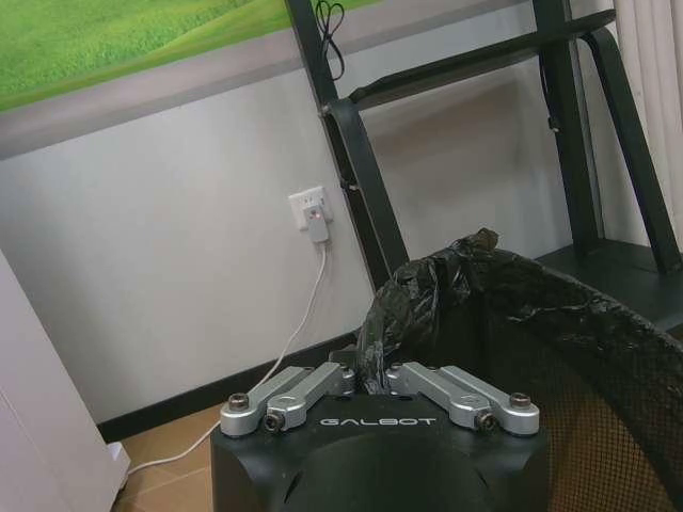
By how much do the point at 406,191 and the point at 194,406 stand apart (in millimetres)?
745

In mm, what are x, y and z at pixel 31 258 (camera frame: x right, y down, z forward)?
(-678, -11, 909)

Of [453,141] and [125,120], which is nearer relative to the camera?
[125,120]

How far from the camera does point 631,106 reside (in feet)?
2.593

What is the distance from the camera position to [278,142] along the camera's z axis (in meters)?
0.946

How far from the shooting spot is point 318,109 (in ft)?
2.713

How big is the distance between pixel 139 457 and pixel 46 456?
36.6 centimetres

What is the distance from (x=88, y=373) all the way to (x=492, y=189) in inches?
42.61

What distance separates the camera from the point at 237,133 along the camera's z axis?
3.041 ft

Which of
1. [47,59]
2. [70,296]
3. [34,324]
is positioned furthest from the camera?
[70,296]

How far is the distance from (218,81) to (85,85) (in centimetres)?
26.4

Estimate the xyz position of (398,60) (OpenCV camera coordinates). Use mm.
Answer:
(127, -464, 955)

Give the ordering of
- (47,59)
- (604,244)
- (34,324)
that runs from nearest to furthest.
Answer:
(34,324) → (47,59) → (604,244)

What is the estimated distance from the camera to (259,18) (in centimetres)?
88.3

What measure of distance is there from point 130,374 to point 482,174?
0.992 metres

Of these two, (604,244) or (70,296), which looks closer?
(70,296)

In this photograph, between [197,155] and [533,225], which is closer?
[197,155]

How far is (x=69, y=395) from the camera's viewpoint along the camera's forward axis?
28.02 inches

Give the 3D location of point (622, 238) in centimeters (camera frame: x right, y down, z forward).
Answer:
(69.1, -6.2, 103.0)

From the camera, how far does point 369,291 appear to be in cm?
106.1

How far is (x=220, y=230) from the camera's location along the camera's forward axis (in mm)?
967

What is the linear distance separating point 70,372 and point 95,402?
9.3 centimetres

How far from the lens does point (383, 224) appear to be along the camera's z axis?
728 millimetres
